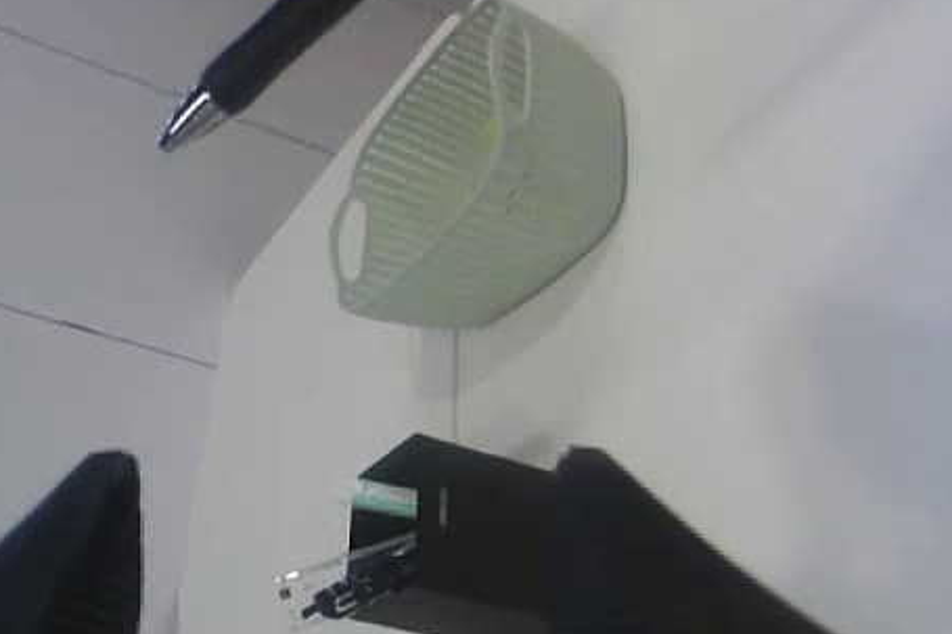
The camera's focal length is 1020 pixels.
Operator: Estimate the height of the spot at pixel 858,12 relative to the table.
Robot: 0 millimetres.
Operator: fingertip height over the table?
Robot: 278 millimetres.
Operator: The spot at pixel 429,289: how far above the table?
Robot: 65 millimetres.
